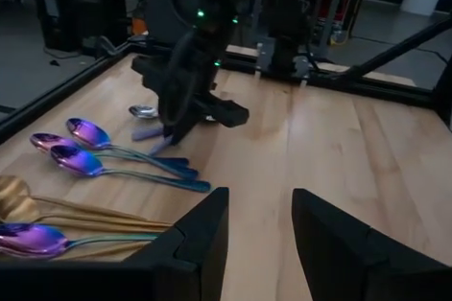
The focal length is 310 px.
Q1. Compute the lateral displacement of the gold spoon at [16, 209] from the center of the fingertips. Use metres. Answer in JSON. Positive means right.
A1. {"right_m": -0.237}

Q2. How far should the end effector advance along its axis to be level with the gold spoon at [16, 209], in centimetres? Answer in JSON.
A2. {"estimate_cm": 17.9}

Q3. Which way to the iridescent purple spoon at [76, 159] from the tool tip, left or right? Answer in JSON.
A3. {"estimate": "left"}

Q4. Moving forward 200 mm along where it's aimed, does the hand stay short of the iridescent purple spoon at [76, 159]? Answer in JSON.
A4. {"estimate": true}

